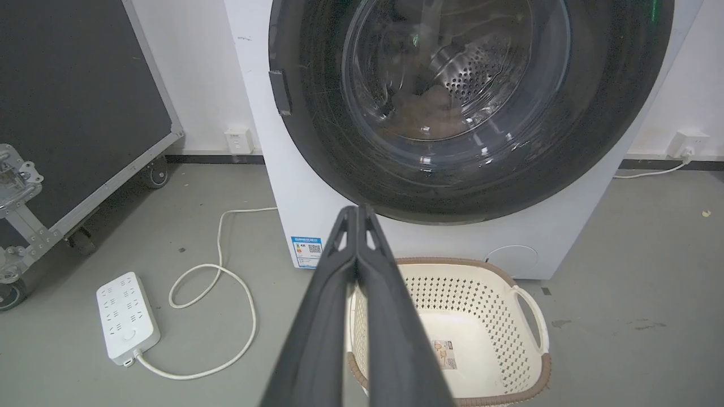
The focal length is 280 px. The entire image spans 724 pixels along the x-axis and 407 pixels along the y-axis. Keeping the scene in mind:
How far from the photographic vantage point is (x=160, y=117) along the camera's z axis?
1.021 meters

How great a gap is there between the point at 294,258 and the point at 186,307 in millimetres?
286

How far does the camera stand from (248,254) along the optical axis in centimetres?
78.2

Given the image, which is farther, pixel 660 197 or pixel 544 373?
pixel 660 197

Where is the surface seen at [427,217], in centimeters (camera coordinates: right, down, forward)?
(11.8, 3.6, 49.7)

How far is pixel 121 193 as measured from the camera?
108.1 centimetres

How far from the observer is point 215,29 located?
34.95 inches

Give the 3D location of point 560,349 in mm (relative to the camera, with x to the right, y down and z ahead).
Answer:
(402, 309, 545)

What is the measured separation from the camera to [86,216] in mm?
760

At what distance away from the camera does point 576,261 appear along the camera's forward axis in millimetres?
713

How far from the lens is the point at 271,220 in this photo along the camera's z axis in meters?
0.891

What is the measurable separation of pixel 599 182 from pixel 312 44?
52.3 cm

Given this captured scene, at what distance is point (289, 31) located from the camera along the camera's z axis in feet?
1.146

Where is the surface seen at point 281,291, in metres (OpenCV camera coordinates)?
(-0.199, 0.234, 0.680)

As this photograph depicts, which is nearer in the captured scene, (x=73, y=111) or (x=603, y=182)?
(x=603, y=182)

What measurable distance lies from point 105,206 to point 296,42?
113.4 centimetres

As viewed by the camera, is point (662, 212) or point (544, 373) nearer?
point (544, 373)

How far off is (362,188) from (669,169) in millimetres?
1288

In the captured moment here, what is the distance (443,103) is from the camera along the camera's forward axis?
1.477ft

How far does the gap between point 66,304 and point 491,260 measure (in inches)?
42.15

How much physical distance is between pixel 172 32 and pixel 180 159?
540mm

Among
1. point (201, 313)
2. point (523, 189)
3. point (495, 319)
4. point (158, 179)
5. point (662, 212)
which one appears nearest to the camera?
point (523, 189)

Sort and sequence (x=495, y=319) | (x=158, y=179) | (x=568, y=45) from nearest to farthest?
(x=568, y=45)
(x=495, y=319)
(x=158, y=179)
